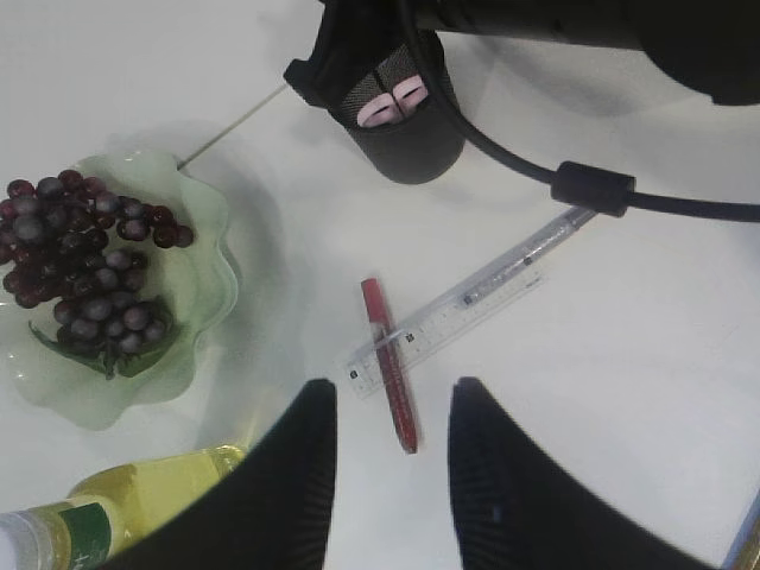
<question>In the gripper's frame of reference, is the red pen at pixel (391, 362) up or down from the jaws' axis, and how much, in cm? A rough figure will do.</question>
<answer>down: 15</answer>
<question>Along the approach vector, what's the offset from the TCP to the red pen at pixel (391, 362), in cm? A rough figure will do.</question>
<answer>27</answer>
